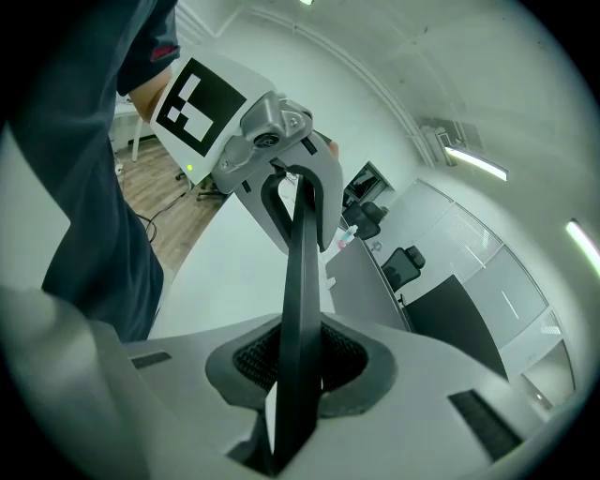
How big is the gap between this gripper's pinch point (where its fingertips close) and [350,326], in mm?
46

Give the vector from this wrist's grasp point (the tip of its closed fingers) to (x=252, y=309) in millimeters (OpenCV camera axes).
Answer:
(-138, 144, 272)

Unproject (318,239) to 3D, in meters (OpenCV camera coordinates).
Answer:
(0.016, -0.003, 0.145)

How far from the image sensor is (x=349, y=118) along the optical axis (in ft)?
6.33

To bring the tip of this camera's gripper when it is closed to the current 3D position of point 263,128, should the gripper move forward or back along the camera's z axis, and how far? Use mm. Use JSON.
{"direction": "back", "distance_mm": 35}

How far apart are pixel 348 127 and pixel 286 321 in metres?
2.98

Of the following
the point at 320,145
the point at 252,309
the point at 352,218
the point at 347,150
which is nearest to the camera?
the point at 320,145

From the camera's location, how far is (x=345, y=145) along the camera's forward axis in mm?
2285

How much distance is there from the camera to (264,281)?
1.541 feet

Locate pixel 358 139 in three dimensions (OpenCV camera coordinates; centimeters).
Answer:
(103.9, -191.9, 218.7)

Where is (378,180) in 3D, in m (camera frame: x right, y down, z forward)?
(1.848, -1.517, 3.059)

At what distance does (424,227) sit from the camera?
2.17 meters

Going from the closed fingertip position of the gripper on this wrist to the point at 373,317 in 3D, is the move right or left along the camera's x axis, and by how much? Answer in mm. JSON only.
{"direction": "right", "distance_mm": 244}

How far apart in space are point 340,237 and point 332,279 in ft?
2.06

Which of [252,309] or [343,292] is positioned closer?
[252,309]

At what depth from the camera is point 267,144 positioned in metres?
0.09

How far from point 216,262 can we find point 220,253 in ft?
0.13

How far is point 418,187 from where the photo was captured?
245.4 cm

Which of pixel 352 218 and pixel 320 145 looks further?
pixel 352 218

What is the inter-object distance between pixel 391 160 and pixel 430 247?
74.59 inches

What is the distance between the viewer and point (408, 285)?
2.12 m

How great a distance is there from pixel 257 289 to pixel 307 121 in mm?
448

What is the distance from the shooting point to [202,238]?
0.41 metres

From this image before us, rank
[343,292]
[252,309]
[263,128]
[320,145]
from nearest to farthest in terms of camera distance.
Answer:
[263,128]
[320,145]
[252,309]
[343,292]

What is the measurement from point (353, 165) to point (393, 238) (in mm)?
1711

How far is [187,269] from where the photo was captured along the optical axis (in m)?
0.32

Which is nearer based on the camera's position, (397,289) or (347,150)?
(397,289)
